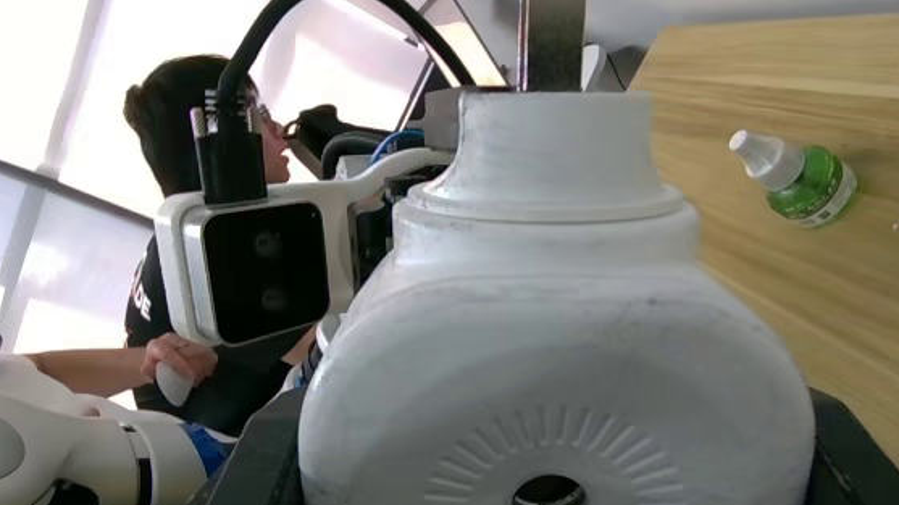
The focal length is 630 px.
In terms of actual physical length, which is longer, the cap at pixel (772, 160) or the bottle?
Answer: bottle
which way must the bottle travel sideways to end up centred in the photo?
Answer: left
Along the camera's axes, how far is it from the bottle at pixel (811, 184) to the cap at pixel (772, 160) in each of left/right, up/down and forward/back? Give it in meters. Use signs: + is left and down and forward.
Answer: 0.026, -0.013, -0.005
